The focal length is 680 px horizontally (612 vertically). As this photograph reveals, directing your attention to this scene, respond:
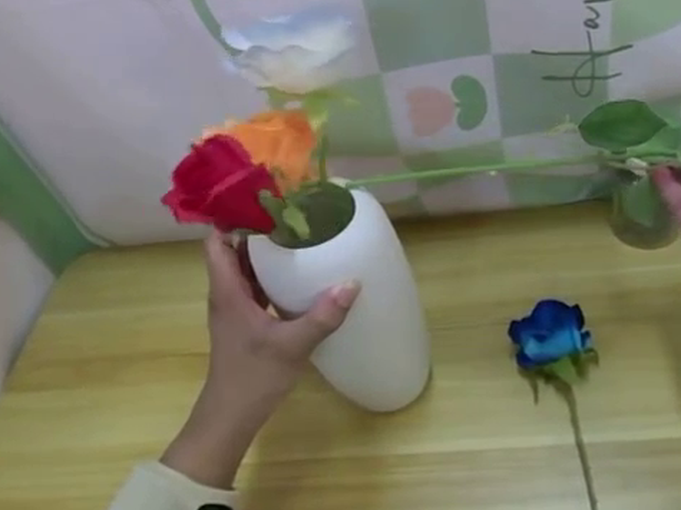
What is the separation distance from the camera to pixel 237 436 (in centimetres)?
42.8

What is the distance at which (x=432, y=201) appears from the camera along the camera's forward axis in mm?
655

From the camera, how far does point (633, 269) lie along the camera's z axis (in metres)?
0.61

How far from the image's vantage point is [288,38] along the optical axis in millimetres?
355

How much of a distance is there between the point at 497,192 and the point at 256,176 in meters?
0.38

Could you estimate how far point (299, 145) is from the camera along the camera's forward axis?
1.320 ft

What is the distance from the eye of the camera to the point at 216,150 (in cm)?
34.6

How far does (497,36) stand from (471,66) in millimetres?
35

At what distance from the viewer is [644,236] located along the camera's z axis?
2.030 feet

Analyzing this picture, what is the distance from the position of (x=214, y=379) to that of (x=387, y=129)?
0.25m

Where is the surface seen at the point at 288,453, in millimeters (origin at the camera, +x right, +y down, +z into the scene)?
(-38, 173, 578)

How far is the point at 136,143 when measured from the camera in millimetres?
555

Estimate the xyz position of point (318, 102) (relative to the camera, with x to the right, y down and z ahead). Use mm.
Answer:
(-13, -100, 400)

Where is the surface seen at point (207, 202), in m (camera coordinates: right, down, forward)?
(-0.062, -0.028, 0.335)

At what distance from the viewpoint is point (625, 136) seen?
403mm
